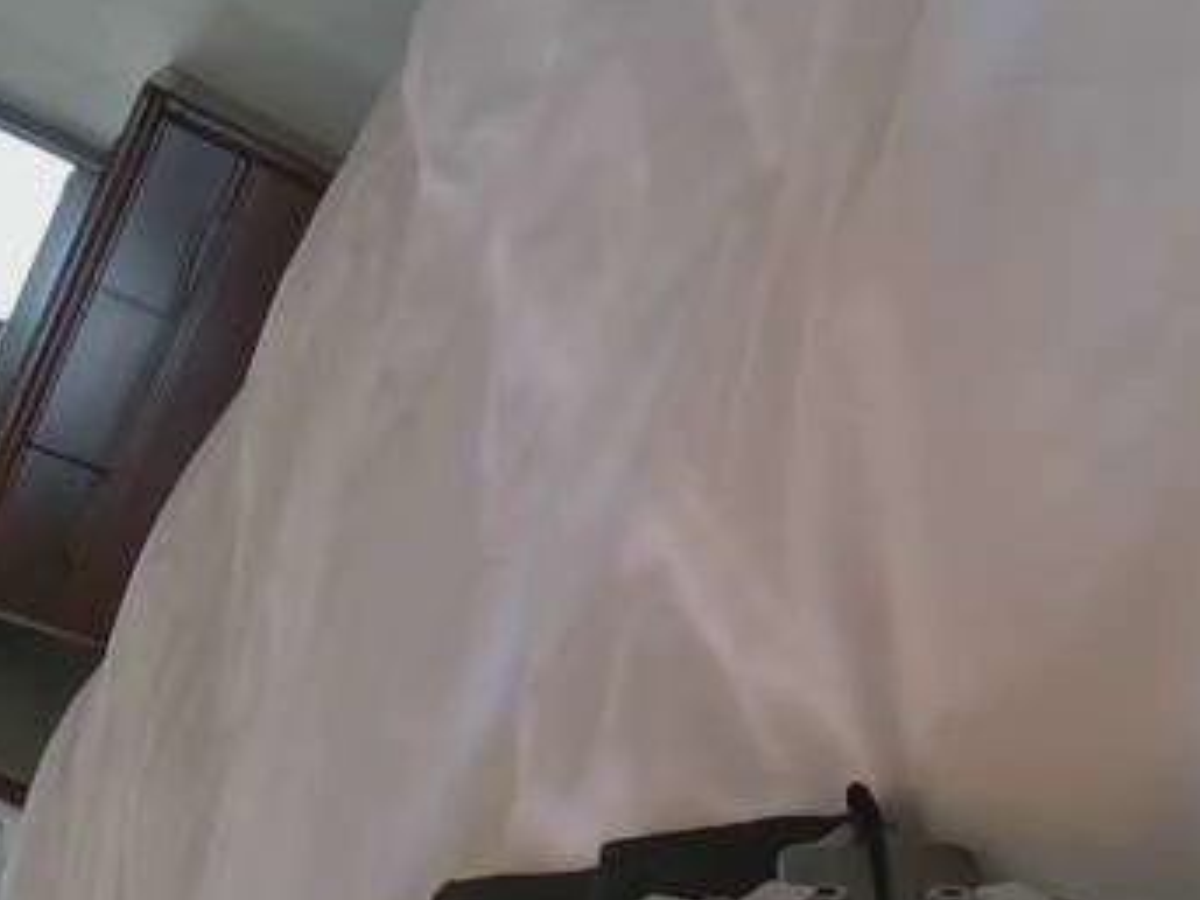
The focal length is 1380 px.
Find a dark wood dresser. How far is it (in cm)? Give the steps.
Position in the image: (201, 211)
Opposite edges: (21, 624), (242, 117)
Size in pixels = √((242 − 21)² + (624 − 117)²) = 553 px
Real size ≈ 116.2 cm
Depth = focal length × real size / size in pixels = 1380 × 116.2 / 553 = 290.0 cm
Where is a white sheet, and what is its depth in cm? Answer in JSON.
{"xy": [1156, 288], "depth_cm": 17.7}
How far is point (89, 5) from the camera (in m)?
2.902
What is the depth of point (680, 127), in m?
0.416
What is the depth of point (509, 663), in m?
0.382
